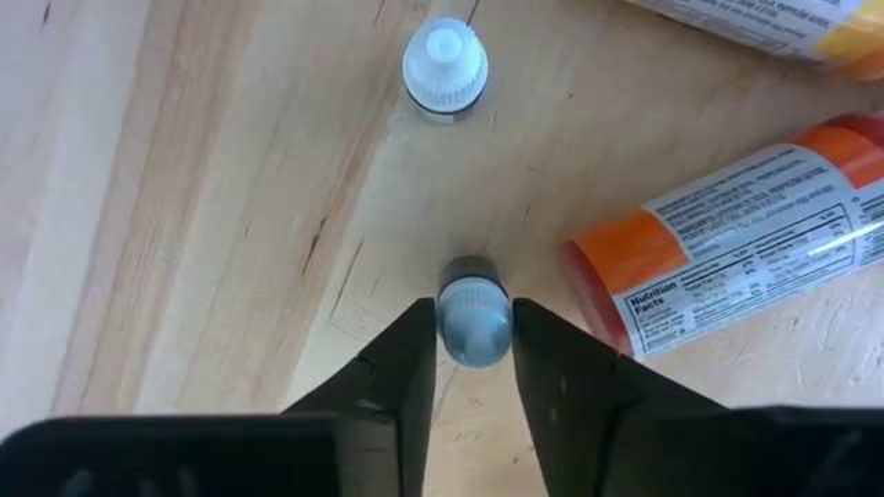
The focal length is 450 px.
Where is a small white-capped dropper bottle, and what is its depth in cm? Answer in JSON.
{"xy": [444, 57], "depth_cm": 8.3}
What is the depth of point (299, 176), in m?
0.128
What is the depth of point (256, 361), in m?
0.138
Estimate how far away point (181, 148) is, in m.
0.127
